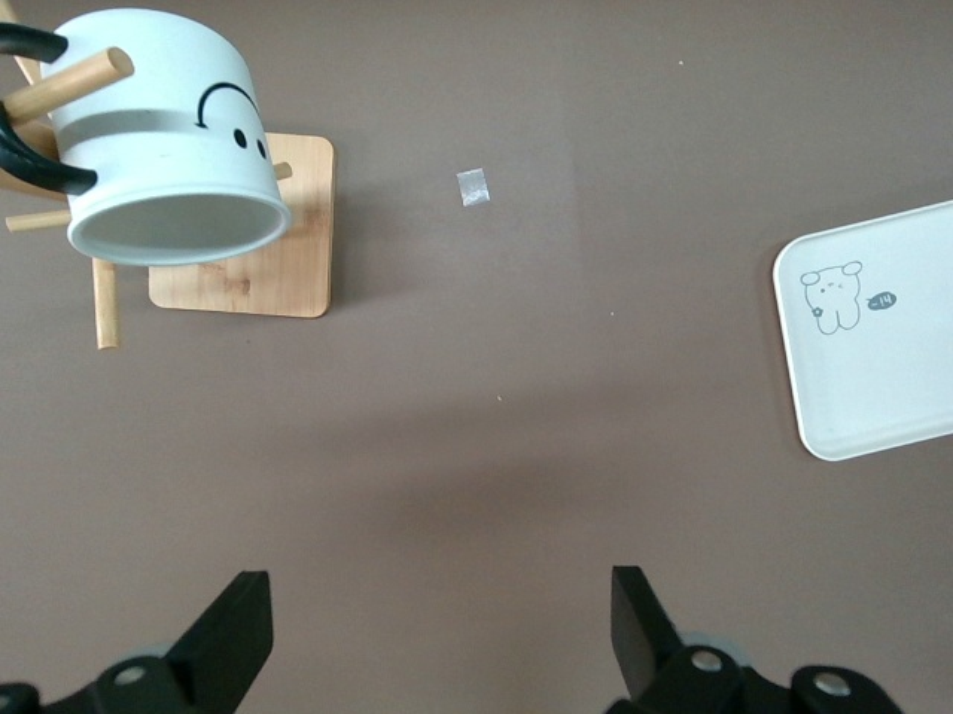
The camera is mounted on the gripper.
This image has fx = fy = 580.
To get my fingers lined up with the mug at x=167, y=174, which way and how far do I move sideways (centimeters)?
Roughly 11.8 centimeters left for the mug at x=167, y=174.

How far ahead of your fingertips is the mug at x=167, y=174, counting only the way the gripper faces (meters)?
0.081 meters along the approach axis.

